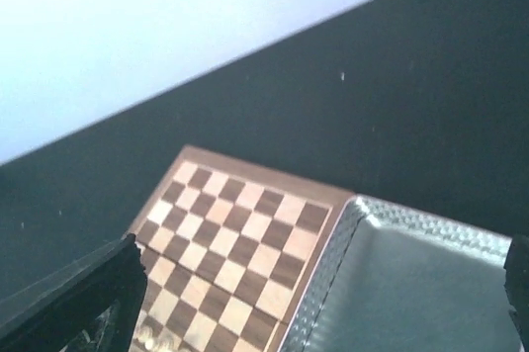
Input: Figure out the distance from the fingertips to the grey tray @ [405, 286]. Report lengths in cm.
Output: Around 29.5 cm
